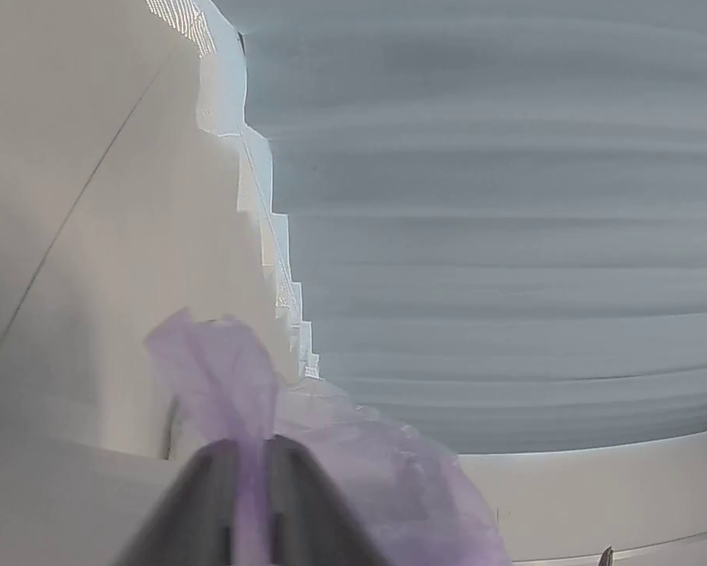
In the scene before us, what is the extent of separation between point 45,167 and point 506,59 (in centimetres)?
59.4

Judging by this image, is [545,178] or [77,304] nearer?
[77,304]

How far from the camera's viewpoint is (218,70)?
524 mm

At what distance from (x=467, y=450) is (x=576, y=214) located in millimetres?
1742

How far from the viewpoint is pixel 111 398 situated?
0.307m

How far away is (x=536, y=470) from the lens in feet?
7.107

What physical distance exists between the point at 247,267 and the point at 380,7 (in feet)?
1.508

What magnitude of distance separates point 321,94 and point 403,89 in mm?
120

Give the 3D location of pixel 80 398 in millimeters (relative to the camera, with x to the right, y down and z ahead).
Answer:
(-206, 97, 265)

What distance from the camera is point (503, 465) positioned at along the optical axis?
220.0 centimetres

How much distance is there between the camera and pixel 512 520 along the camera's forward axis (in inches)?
81.37

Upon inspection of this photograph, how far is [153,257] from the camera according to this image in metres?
0.374

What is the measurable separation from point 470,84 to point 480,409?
4.450ft

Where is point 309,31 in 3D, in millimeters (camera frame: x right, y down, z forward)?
(-44, -335, 484)

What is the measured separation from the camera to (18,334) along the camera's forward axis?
20.2 cm

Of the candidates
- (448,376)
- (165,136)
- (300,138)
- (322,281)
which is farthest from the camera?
(448,376)

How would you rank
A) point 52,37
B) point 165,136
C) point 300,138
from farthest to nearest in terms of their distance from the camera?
point 300,138, point 165,136, point 52,37

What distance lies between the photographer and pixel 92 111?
0.262m

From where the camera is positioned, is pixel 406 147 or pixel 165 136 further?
pixel 406 147

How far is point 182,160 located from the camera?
430 millimetres

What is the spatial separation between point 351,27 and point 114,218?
0.390 m

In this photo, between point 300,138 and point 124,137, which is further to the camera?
point 300,138

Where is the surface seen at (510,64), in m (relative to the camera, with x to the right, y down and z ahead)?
(0.241, -0.304, 0.541)
